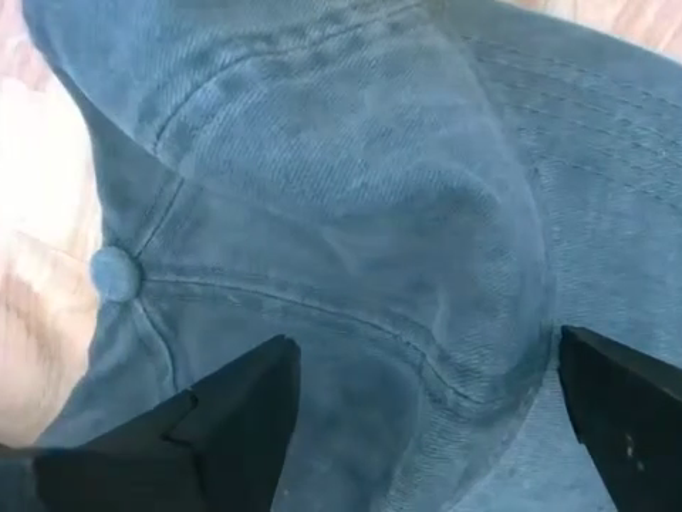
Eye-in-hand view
measured depth of the spot at pixel (240,273) - 126 mm
measured depth of the soft blue-grey denim cloth cap at (397,242) - 114 mm
measured depth of the spot at pixel (161,289) - 133 mm
measured depth of the spot at pixel (570,330) - 99 mm
measured depth of the spot at pixel (517,46) - 111 mm
measured depth of the spot at pixel (22,32) - 144 mm
depth of the spot at pixel (250,188) - 117 mm
